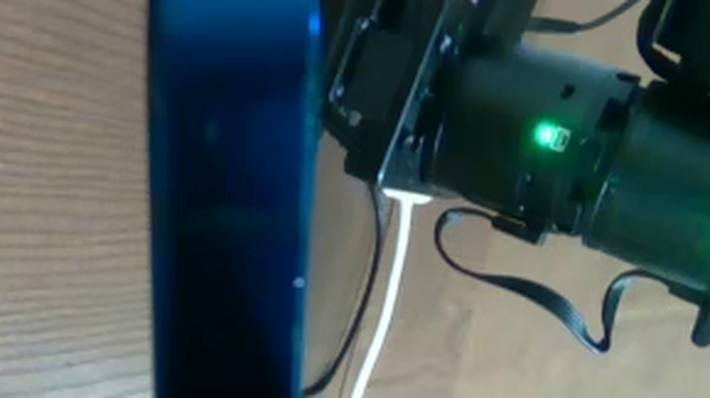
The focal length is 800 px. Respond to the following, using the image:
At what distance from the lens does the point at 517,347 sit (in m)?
0.951

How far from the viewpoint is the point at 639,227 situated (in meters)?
0.254

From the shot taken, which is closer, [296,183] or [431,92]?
[296,183]

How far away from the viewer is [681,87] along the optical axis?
0.255 meters

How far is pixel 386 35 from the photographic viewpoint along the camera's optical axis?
260 mm

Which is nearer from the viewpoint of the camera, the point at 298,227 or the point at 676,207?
the point at 298,227

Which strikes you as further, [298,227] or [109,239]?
[109,239]

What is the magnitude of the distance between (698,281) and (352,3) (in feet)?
0.439

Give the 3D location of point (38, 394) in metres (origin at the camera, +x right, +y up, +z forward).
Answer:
(-0.110, -0.068, 0.261)

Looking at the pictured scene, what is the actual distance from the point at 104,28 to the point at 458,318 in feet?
2.306

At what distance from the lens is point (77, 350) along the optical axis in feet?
0.911

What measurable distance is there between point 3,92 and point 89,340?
0.342 feet

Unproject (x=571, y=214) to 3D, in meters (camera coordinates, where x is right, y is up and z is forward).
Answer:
(0.066, -0.005, 0.261)

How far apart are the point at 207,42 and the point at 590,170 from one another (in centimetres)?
22.0

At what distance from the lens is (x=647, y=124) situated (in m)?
0.250

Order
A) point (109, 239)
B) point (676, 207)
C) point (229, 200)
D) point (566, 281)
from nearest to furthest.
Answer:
1. point (229, 200)
2. point (676, 207)
3. point (109, 239)
4. point (566, 281)

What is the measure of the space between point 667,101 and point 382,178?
3.41 inches

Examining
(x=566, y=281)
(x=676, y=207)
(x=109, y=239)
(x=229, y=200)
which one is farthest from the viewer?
(x=566, y=281)

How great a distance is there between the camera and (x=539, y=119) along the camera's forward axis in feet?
0.850

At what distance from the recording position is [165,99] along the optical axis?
0.051 m

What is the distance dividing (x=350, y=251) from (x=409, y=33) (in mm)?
283

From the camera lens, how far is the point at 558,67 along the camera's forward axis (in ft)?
0.867

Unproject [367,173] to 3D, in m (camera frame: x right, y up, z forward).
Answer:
(0.003, 0.008, 0.266)
